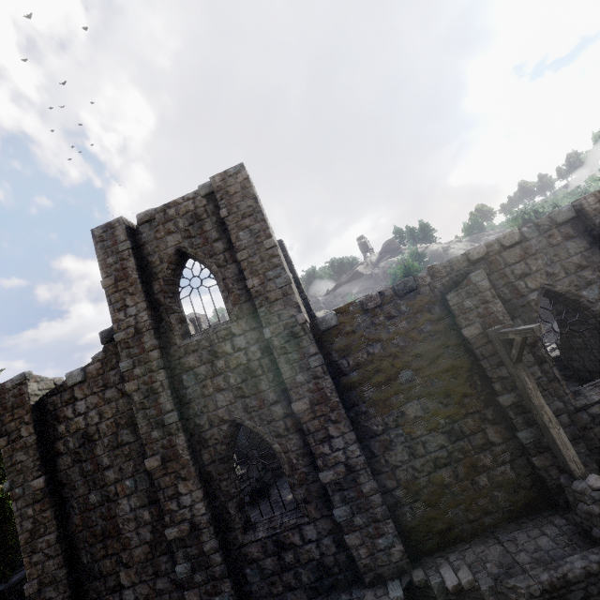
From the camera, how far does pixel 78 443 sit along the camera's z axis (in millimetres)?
9656

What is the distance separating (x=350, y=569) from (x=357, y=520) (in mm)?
1437

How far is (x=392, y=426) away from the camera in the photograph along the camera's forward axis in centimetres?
861

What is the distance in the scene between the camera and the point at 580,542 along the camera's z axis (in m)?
6.55

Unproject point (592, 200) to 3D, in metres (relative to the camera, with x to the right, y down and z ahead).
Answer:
(8.40, -2.87, 8.63)

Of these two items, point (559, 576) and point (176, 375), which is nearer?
point (559, 576)

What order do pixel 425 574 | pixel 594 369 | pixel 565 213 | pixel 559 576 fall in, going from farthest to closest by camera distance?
pixel 594 369
pixel 565 213
pixel 425 574
pixel 559 576

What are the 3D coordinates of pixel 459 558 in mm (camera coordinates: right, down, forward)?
(3971, 6417, 7453)

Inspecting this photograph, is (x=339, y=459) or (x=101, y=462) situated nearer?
(x=339, y=459)

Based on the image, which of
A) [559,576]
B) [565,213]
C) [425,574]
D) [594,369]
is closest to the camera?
[559,576]

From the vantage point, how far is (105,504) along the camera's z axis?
9250 millimetres

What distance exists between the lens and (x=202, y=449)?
29.8ft

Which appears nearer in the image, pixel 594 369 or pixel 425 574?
pixel 425 574

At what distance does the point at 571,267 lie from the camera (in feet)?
28.6

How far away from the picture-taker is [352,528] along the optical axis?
7988mm

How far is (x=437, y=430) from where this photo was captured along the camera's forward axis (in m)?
8.44

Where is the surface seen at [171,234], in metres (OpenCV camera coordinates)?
(-4.54, -2.30, 10.57)

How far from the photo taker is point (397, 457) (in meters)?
8.45

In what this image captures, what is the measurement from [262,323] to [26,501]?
9.14 meters

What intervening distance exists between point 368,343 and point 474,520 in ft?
17.5

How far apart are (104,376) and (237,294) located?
5174mm

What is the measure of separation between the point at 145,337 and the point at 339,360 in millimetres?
6206

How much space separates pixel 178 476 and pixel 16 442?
18.7 ft
